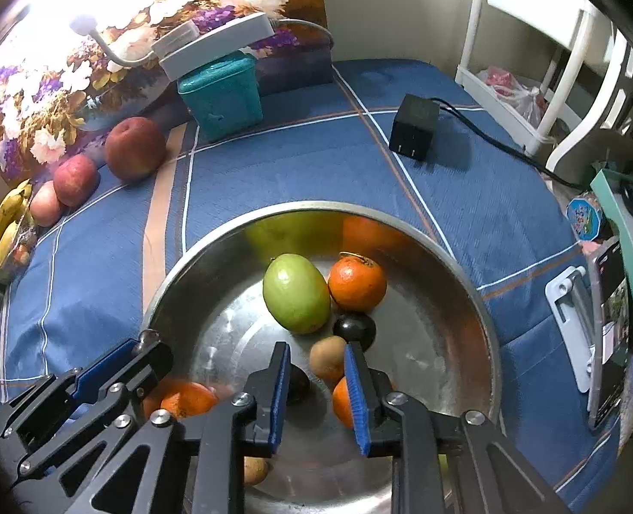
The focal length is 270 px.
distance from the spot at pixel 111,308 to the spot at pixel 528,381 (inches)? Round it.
approximately 14 in
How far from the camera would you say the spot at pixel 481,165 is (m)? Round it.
approximately 0.23 m
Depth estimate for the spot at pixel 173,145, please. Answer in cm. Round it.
approximately 28 cm
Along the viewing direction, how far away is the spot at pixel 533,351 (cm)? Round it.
approximately 15 cm
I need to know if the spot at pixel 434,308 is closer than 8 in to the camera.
yes
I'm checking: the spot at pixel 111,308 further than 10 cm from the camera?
yes
